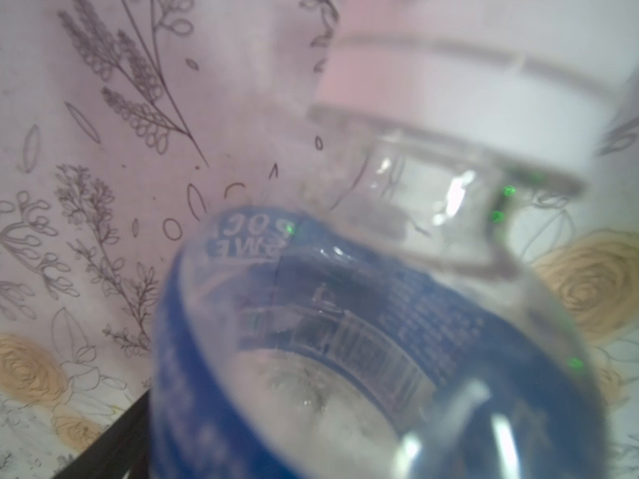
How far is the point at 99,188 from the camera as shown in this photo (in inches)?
2.80

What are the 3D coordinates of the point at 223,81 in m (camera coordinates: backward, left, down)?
(-0.062, 0.023, -0.035)

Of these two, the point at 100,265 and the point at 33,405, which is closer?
the point at 100,265

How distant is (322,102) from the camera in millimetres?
64

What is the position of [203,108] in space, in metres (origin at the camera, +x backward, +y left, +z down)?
(-0.064, 0.029, -0.030)

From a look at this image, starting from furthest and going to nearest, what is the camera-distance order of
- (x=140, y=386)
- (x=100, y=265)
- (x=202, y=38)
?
(x=140, y=386)
(x=100, y=265)
(x=202, y=38)

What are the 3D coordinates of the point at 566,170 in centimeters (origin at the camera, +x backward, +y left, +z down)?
(-7.2, -6.0, -1.6)

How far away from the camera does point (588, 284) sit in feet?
0.282

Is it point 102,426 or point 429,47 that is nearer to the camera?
point 429,47

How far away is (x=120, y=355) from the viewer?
0.318 feet

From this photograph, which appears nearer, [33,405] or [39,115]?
[39,115]

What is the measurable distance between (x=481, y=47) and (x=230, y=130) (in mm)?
59

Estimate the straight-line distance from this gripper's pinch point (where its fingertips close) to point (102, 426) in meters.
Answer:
0.098

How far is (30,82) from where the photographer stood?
60 mm

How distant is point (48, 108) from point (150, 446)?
0.300ft

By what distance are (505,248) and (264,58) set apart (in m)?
0.079

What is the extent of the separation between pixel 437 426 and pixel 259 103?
93 mm

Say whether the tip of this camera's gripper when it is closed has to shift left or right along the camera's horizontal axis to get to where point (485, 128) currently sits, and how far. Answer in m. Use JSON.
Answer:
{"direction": "right", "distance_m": 0.048}

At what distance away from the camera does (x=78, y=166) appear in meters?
0.068

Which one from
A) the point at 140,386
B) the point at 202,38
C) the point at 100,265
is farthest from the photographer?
the point at 140,386

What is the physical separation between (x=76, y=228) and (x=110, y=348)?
4.7cm

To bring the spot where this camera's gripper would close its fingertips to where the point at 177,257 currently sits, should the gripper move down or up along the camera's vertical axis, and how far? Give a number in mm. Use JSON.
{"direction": "up", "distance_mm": 44}

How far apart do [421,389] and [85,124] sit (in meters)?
0.121

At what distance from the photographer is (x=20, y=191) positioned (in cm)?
7.1

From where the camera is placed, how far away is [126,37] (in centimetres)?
5.7

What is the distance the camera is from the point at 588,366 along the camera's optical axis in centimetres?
10.0

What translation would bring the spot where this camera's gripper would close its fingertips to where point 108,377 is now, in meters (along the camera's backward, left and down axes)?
(-0.007, 0.077, 0.004)
